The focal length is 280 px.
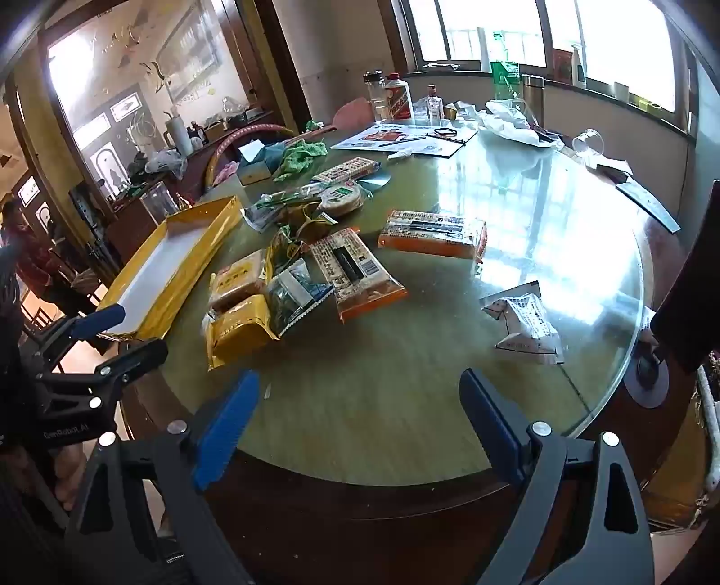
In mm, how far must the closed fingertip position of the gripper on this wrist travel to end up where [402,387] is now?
120

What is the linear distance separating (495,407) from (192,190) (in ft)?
5.397

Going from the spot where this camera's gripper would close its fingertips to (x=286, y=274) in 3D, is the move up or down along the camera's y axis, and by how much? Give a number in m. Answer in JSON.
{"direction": "up", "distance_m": 0.060}

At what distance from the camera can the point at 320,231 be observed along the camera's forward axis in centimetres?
32.7

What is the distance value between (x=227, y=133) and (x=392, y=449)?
175.9 cm

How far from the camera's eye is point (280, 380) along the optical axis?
26.6 cm

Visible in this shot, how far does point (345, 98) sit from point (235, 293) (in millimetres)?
1979

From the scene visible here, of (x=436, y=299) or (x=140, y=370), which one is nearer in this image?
(x=140, y=370)

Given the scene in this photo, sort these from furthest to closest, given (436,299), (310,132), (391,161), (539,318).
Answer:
(310,132) > (391,161) > (436,299) > (539,318)

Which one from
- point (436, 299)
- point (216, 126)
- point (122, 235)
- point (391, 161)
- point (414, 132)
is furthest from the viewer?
point (216, 126)

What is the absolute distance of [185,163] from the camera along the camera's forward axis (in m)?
1.164

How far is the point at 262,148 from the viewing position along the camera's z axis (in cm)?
59.7

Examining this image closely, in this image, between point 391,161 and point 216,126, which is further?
point 216,126

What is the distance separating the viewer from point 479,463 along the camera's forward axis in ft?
0.564

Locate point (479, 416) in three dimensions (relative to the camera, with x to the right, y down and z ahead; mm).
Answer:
(43, 43, 86)

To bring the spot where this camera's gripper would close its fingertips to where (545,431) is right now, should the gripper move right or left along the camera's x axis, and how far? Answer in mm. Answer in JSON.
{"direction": "right", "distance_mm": 57}

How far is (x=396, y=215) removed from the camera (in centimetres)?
32.5

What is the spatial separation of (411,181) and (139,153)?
157.8 cm

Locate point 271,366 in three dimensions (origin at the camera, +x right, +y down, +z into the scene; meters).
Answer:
(-0.092, 0.074, 0.280)

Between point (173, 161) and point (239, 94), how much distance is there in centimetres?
71.9

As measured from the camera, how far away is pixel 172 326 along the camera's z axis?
36.2 cm

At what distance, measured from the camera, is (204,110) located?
121.0cm

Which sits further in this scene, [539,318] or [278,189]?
[278,189]

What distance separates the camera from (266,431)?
0.231 metres

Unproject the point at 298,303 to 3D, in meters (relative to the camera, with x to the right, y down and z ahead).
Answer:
(-0.055, 0.007, 0.255)

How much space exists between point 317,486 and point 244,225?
44.1cm

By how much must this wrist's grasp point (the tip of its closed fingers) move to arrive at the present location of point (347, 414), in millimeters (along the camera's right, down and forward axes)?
(-10, 67, 99)
